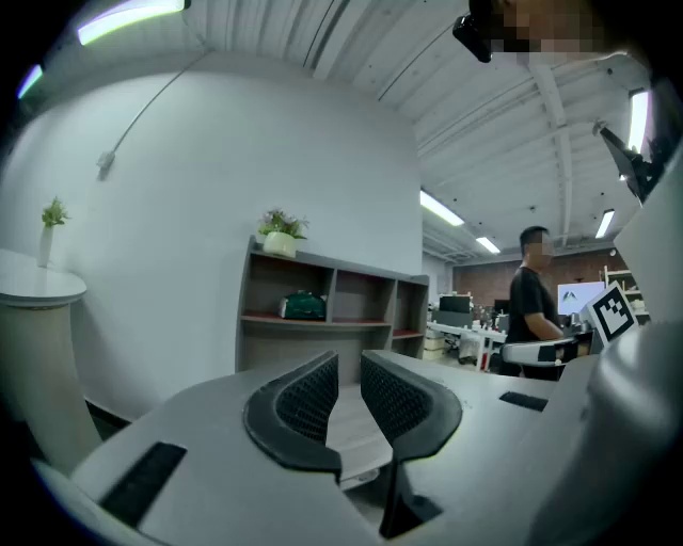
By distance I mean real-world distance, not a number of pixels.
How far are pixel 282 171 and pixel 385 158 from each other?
695 mm

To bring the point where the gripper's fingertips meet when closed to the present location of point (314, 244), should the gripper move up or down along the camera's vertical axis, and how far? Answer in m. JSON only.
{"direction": "up", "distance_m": 0.176}

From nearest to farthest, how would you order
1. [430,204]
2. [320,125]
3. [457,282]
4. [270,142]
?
1. [270,142]
2. [320,125]
3. [430,204]
4. [457,282]

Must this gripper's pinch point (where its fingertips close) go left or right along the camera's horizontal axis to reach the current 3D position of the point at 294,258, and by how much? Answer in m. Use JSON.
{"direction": "left", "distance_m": 0.174}

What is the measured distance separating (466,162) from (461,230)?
6.473 ft

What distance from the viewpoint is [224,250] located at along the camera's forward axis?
0.542 metres

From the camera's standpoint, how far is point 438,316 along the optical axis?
2.469 metres

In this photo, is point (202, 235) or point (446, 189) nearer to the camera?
point (202, 235)

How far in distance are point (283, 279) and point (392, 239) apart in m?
0.625

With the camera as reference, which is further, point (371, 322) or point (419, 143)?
point (419, 143)

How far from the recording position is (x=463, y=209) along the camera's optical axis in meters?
2.330

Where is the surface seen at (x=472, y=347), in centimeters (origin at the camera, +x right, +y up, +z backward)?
(244.7, -142.4, -241.6)

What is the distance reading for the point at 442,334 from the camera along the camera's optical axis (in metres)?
2.651

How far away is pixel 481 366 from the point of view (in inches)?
73.84

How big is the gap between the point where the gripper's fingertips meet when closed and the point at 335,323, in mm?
489

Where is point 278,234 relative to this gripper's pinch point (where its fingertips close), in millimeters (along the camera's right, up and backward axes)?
(-226, 182, -399)

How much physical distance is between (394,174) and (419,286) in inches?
29.25

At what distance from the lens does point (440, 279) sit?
12.160 ft

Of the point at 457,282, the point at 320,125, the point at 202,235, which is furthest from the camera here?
the point at 457,282

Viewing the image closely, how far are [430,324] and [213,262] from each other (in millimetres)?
2915

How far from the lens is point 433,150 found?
1441 millimetres

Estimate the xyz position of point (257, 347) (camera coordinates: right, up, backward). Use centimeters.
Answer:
(-33.8, -29.7, -56.2)

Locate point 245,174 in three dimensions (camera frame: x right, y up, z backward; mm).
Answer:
(-424, 429, -578)

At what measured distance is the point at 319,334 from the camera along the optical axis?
677 mm

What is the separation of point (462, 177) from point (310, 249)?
91.32 inches

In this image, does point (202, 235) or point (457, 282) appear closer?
point (202, 235)

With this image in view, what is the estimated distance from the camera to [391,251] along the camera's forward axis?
0.882 metres
